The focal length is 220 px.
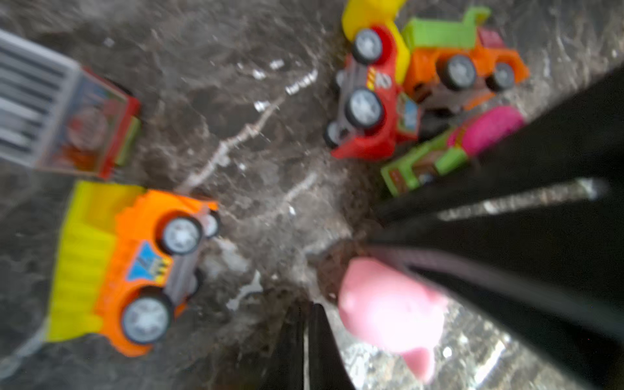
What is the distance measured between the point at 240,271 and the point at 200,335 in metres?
0.03

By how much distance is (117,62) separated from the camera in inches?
3.44

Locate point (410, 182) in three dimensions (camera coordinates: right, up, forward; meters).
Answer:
(0.043, 0.003, 0.091)

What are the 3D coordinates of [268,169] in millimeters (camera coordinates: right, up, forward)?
(-17, 8, 98)

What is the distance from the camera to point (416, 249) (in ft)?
0.21

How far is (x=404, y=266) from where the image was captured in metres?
0.08

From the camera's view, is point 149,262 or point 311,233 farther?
point 311,233

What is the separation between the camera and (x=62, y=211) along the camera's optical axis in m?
0.08

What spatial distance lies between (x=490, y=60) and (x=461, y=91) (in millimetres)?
19

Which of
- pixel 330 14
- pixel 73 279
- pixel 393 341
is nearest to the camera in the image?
pixel 73 279

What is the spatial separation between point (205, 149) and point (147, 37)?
0.05 metres

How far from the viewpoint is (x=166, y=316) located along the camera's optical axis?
62 mm

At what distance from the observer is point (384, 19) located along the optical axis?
3.29 inches

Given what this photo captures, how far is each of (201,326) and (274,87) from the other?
0.10 m

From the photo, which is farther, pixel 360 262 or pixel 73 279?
pixel 360 262

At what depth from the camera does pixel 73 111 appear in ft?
0.18

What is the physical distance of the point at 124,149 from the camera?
0.08 metres

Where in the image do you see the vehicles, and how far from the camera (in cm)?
[371,101], 7.4 cm
